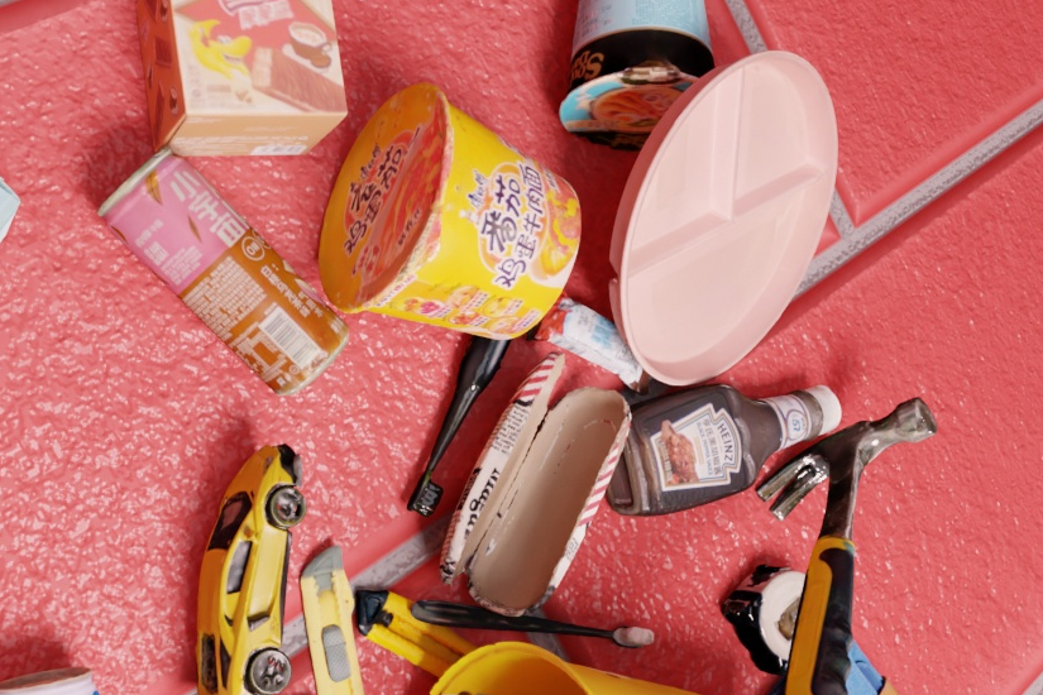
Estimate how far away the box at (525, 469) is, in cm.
71.6
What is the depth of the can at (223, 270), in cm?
65.4
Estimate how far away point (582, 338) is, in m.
0.769
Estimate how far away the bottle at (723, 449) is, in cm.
81.2
